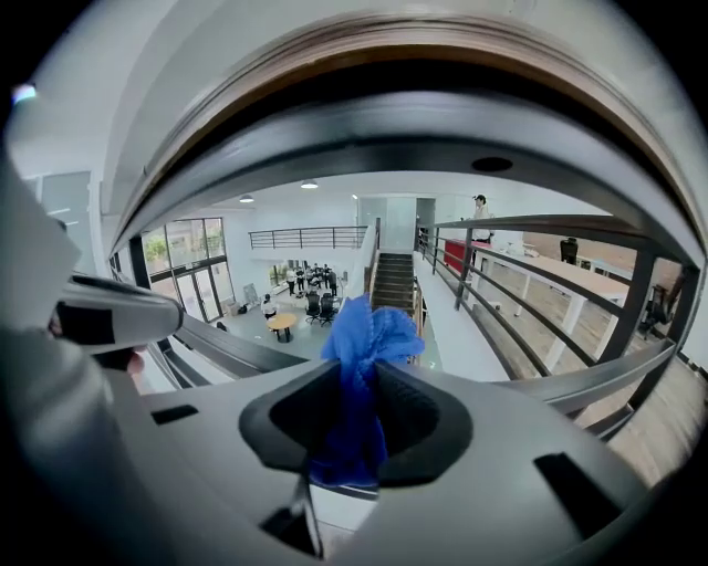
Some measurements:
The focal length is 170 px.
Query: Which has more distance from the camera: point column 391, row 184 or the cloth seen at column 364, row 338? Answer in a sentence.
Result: From the camera's viewpoint, the farther of the cloth seen at column 364, row 338 and point column 391, row 184 is point column 391, row 184.
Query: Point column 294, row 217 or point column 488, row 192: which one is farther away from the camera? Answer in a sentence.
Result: Seen from the camera, of point column 294, row 217 and point column 488, row 192 the further one is point column 294, row 217.
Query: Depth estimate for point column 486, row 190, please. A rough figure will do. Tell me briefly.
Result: The camera depth at point column 486, row 190 is 4.4 metres.
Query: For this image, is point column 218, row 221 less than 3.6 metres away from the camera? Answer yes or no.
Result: no
